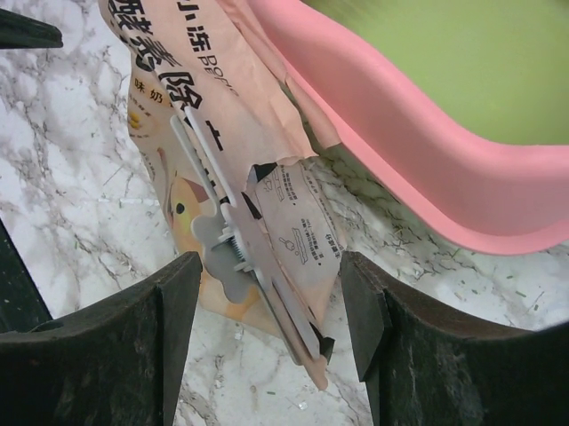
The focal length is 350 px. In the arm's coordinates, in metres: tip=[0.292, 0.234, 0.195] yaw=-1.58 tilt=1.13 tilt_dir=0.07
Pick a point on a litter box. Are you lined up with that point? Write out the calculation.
Litter box: at (492, 195)
Where the gripper would land if it went straight down: (293, 271)
Error right in the picture ≈ 0.112 m
Error up in the picture ≈ 0.035 m
Picture right, in the arm's axes = (cos(yaw), sin(yaw)) = (cos(-1.58), sin(-1.58)) = (-0.009, -1.000)
Picture up, in the arm's axes = (-sin(yaw), cos(yaw)) = (1.000, -0.009)
Move = error right × picture right + error up × picture up = 0.112 × (-0.009, -1.000) + 0.035 × (1.000, -0.009) = (0.034, -0.112) m
Target = tip + move = (0.292, 0.234) + (0.034, -0.112) = (0.326, 0.122) m
Distance to move = √(0.034² + (-0.112)²) = 0.117 m
Lined up (within 0.02 m)? 0.117 ≥ 0.02, so no
